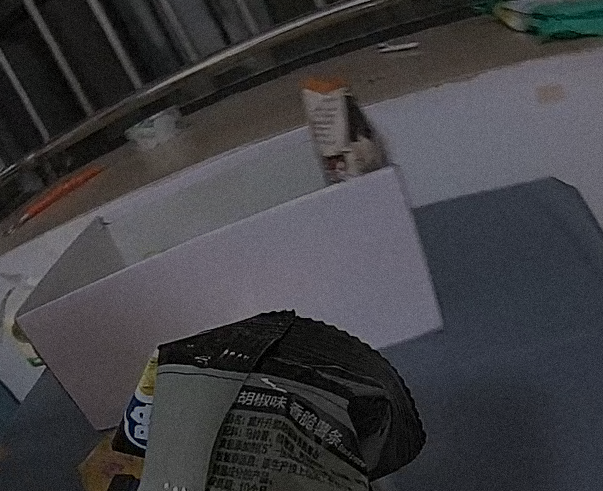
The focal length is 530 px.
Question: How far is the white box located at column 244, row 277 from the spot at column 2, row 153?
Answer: Approx. 94.4 centimetres

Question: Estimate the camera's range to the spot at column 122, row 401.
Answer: Approx. 36.7 centimetres

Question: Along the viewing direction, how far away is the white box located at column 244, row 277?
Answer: Approx. 32.6 centimetres

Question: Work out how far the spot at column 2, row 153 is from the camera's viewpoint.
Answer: Approx. 100.9 centimetres

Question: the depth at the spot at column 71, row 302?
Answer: Approx. 33.0 centimetres

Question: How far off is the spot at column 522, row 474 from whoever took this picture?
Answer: Approx. 22.2 centimetres

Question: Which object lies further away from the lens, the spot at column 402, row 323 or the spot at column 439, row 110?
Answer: The spot at column 439, row 110

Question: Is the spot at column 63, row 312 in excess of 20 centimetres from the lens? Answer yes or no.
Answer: Yes

